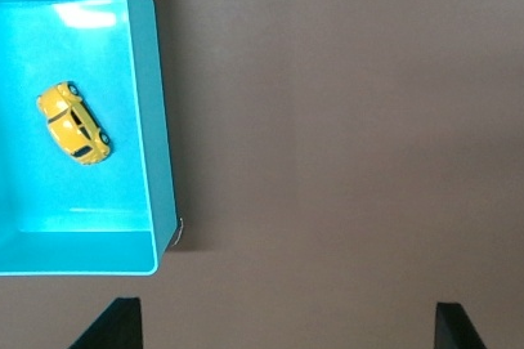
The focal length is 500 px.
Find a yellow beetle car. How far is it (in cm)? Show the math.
Location: (75, 129)
Edge pixels: (48, 88), (96, 162)
Size in the image = sqrt((96 - 48)**2 + (162 - 88)**2) = 88 px
True size ~ 10.4 cm
Distance from the camera = focal length * true size / size in the image = 500 * 10.4 / 88 = 59.1 cm
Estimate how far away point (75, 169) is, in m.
0.646
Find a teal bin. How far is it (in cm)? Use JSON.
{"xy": [28, 213], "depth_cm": 66.2}
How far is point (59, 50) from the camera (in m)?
0.609
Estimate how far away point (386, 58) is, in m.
0.596
